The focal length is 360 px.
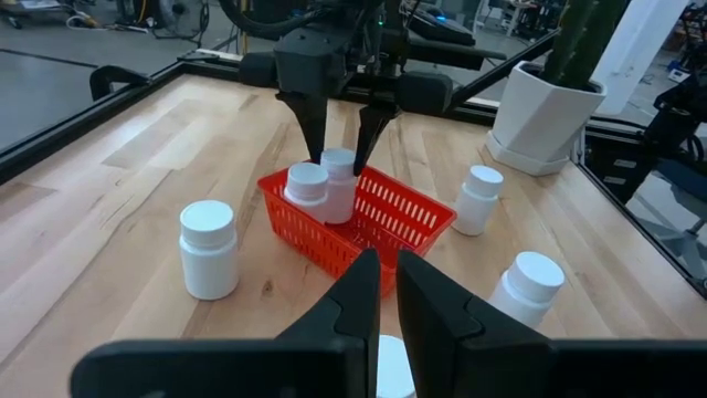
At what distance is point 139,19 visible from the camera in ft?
12.04

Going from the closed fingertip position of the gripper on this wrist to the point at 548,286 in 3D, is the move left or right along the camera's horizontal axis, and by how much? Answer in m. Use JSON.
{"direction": "right", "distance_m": 0.125}

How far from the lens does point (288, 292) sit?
295 millimetres

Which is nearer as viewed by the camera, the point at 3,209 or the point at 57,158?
the point at 3,209

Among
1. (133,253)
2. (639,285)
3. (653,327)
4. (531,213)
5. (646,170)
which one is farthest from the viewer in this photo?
(646,170)

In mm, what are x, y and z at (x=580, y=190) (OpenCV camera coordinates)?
(341, -18, 541)

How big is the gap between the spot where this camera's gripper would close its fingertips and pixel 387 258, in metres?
0.24

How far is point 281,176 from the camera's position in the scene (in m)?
0.33

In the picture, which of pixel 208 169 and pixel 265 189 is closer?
pixel 265 189

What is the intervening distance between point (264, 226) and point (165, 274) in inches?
3.94

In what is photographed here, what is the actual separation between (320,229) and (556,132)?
1.340ft

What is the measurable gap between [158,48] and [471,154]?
12.857ft

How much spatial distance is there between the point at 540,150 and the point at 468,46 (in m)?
0.63

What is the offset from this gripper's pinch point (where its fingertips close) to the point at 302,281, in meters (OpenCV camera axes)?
(-0.057, 0.049, 0.198)

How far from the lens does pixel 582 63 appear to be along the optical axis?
1.611ft

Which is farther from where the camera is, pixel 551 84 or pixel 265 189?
pixel 551 84

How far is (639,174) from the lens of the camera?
738 mm

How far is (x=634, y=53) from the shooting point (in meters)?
3.36

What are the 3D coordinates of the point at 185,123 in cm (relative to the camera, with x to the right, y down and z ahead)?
(-24.4, -11.2, 50.7)

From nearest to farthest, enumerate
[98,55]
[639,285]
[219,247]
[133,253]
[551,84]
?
1. [219,247]
2. [133,253]
3. [639,285]
4. [551,84]
5. [98,55]

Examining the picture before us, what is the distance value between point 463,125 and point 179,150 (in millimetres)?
495

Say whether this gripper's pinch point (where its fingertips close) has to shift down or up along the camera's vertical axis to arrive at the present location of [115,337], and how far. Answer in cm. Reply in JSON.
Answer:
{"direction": "down", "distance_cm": 7.3}

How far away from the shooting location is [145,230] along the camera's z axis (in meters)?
0.33

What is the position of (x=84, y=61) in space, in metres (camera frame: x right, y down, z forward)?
(-2.246, -1.162, 2.918)

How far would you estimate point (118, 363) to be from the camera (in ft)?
0.12

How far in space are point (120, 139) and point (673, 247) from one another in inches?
93.46

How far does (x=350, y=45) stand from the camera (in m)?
0.25
